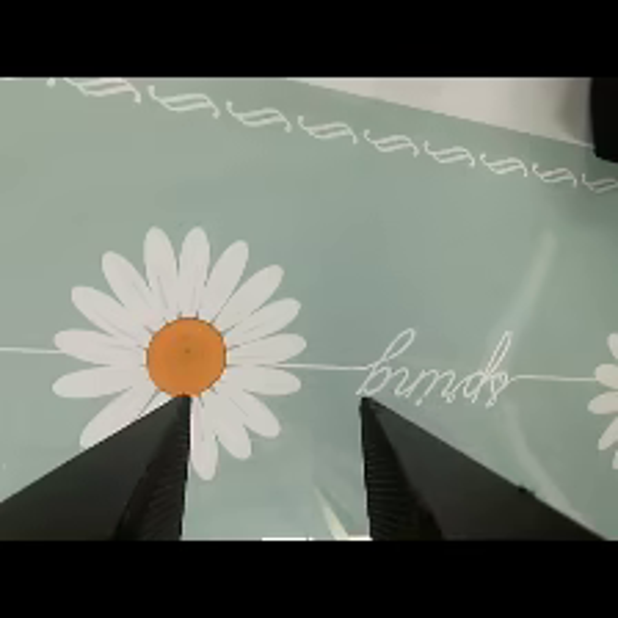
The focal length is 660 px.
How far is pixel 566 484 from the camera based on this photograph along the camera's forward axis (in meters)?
0.416

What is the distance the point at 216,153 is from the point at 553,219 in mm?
198

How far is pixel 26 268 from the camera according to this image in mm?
281

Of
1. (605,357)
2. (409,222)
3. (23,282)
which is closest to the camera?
(23,282)

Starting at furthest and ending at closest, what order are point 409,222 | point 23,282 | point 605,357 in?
point 605,357
point 409,222
point 23,282

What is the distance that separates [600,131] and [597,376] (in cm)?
14.7

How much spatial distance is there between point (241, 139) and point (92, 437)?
15.3 centimetres

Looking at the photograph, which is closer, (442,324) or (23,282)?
(23,282)

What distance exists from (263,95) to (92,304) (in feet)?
0.403

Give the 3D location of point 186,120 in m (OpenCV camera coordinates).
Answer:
(-0.045, -0.089, 0.294)

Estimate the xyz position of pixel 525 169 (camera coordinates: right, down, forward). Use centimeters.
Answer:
(13.0, -8.2, 36.3)

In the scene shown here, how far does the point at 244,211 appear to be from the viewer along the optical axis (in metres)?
0.310

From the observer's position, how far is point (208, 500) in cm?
32.9

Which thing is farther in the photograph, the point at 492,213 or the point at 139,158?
the point at 492,213

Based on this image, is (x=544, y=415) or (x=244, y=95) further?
(x=544, y=415)

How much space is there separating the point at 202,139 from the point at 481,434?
0.748 feet

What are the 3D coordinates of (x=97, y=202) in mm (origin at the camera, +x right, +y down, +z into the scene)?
(-82, -51, 286)

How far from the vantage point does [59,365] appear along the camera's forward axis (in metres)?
0.293

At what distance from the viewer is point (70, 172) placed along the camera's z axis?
0.280 metres

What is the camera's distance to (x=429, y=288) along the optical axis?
354 mm

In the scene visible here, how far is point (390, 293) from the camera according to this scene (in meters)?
0.346

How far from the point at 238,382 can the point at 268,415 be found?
2.5 cm

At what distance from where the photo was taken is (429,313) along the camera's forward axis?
0.357 metres
